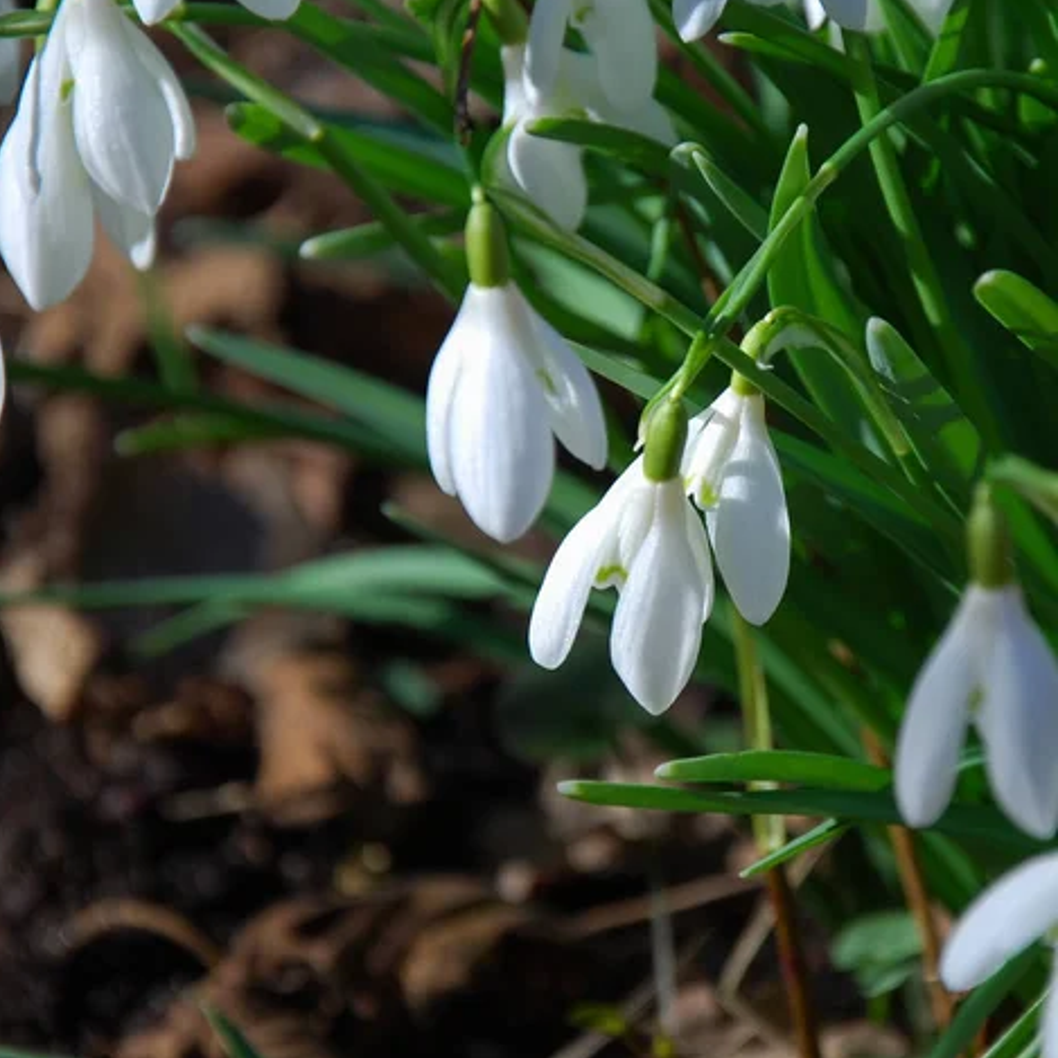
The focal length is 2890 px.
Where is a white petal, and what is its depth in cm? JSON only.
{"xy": [43, 190], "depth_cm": 24.3}
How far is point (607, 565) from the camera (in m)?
0.22
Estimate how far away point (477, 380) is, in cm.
21.5
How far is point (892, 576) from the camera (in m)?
0.28
